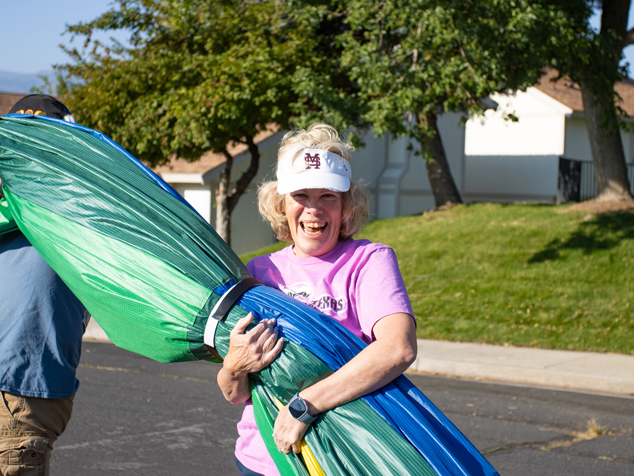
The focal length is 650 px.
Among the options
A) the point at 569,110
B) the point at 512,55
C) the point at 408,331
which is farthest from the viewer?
the point at 569,110

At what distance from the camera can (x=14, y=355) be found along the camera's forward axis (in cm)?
237

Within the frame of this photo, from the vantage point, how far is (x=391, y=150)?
68.3 feet

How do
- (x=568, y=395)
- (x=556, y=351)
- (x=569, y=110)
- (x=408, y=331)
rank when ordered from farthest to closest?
(x=569, y=110) > (x=556, y=351) > (x=568, y=395) > (x=408, y=331)

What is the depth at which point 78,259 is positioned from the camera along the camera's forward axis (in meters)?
2.15

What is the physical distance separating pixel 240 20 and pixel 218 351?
1171cm

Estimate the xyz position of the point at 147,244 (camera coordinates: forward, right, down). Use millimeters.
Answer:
(2098, -550, 22)

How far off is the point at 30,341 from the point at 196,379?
4599 mm

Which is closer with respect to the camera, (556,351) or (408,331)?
(408,331)

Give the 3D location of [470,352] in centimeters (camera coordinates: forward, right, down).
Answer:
(814, 193, 143)

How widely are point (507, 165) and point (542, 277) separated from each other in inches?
539

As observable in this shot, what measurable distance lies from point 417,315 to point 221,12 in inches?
286

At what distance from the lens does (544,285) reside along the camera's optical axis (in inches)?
391

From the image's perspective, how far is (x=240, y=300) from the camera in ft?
6.58

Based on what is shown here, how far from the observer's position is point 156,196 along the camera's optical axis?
86.0 inches

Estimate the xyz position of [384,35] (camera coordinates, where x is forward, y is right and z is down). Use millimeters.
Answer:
(11078, 1149, -3443)

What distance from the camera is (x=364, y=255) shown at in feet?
6.82

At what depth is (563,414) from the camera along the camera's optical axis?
19.0 ft

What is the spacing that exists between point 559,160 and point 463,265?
7.91 m

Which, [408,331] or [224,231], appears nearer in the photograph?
[408,331]

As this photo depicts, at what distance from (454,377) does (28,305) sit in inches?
229

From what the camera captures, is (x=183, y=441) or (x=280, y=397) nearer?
(x=280, y=397)

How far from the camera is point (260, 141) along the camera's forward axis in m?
16.4
